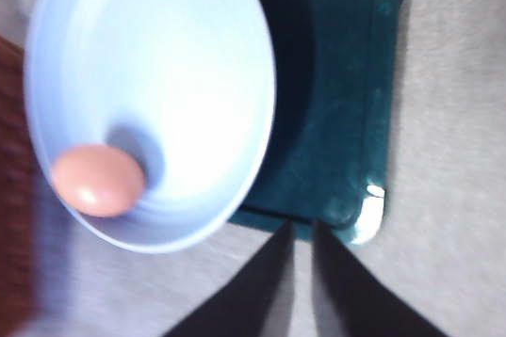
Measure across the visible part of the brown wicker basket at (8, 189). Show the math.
Physical size ~ 22.7 cm
Edges: (14, 44), (14, 333)
Apparent size = 333 - 44 = 289 px
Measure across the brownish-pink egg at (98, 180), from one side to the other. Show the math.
Physical size ~ 4.4 cm
Edges: (98, 144), (98, 216)
Apparent size = 216 - 144 = 72 px
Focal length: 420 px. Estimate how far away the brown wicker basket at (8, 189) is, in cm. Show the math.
Distance = focal length * physical size / apparent size = 420 * 22.7 / 289 = 33.0 cm
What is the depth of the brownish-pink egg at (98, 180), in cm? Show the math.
Distance = focal length * physical size / apparent size = 420 * 4.4 / 72 = 25.7 cm
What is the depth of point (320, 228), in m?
0.118
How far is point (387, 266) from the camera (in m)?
0.220
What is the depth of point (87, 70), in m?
0.299
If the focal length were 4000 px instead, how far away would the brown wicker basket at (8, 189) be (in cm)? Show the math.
Distance = focal length * physical size / apparent size = 4000 * 22.7 / 289 = 314.2 cm
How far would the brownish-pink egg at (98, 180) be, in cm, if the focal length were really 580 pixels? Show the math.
Distance = focal length * physical size / apparent size = 580 * 4.4 / 72 = 35.4 cm
